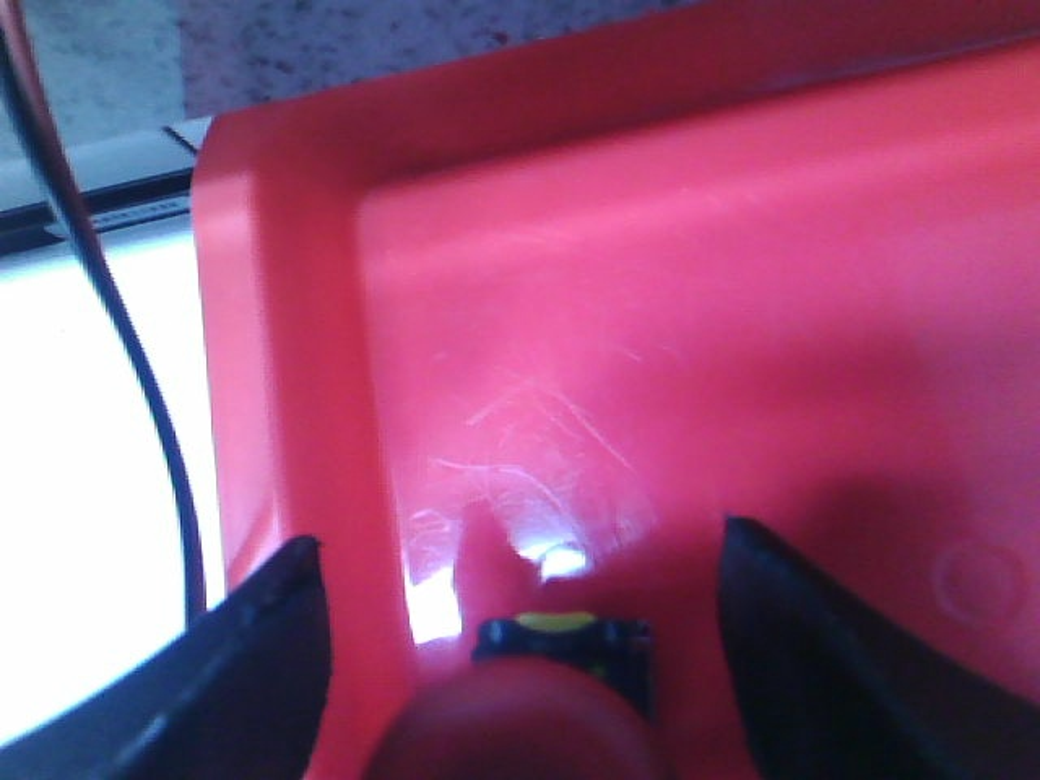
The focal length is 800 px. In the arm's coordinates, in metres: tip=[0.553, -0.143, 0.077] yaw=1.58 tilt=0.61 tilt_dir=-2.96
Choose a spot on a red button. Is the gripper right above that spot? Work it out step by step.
Red button: pixel (517, 722)
Going straight down, the gripper lands at: (563, 583)
Gap right in the image ≈ -0.005 m
Gap up in the image ≈ -0.021 m
Image right, in the arm's axes = (cos(yaw), sin(yaw)) = (cos(1.58), sin(1.58)) = (-0.009, 1.000)
Image up, in the arm's axes = (-sin(yaw), cos(yaw)) = (-1.000, -0.009)
Move = gap right · image right + gap up · image up = -0.005 · (-0.009, 1.000) + (-0.021) · (-1.000, -0.009) = (0.021, -0.005) m
Target = tip + move = (0.553, -0.143) + (0.021, -0.005) = (0.574, -0.148) m
Length of the move = √(0.021² + (-0.005)²) = 0.022 m
Lined up (within 0.02 m)? 0.022 ≥ 0.02, so no
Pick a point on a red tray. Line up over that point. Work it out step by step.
Red tray: pixel (683, 293)
Going straight down, the gripper lands at: (563, 583)
Gap right in the image ≈ 0.029 m
Gap up in the image ≈ 0.060 m
Image right, in the arm's axes = (cos(yaw), sin(yaw)) = (cos(1.58), sin(1.58)) = (-0.009, 1.000)
Image up, in the arm's axes = (-sin(yaw), cos(yaw)) = (-1.000, -0.009)
Move = gap right · image right + gap up · image up = 0.029 · (-0.009, 1.000) + 0.060 · (-1.000, -0.009) = (-0.060, 0.028) m
Target = tip + move = (0.553, -0.143) + (-0.060, 0.028) = (0.493, -0.115) m
Length of the move = √((-0.060)² + 0.028²) = 0.066 m
Lined up to begin with (within 0.02 m)? 0.066 ≥ 0.02, so no
